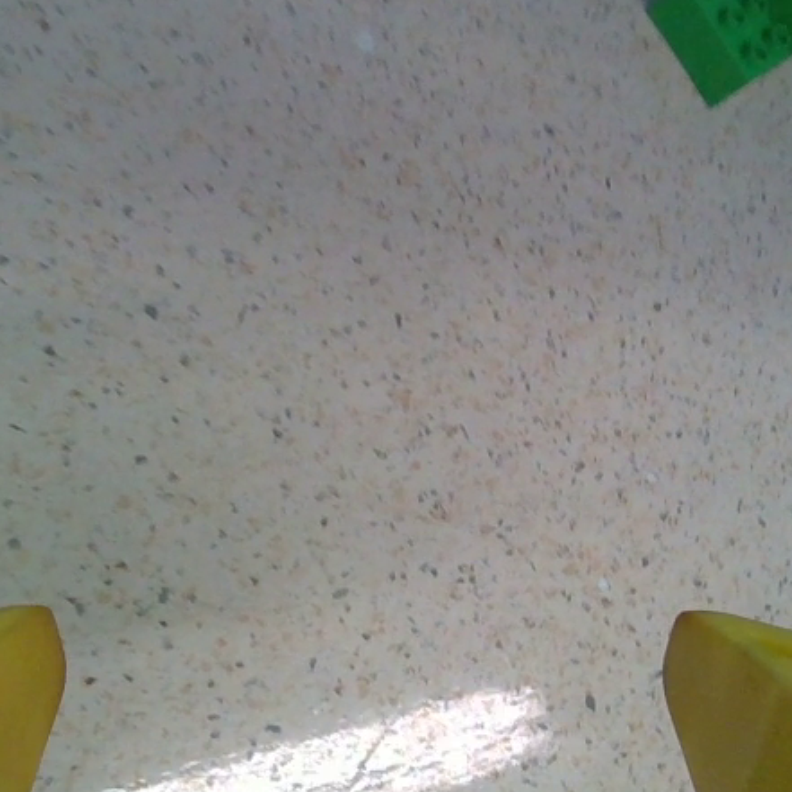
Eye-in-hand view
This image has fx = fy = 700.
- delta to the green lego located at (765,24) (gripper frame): right by 16cm, up by 8cm, forward by 24cm
